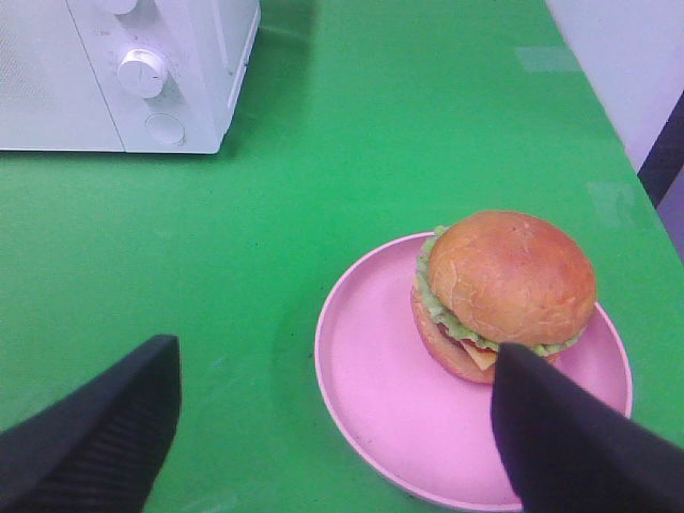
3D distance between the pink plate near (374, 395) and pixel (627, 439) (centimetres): 29.4
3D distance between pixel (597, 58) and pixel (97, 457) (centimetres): 67.5
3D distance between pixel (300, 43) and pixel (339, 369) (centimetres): 45.1
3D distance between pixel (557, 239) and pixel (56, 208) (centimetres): 42.2
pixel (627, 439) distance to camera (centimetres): 8.5
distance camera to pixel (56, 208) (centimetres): 48.7
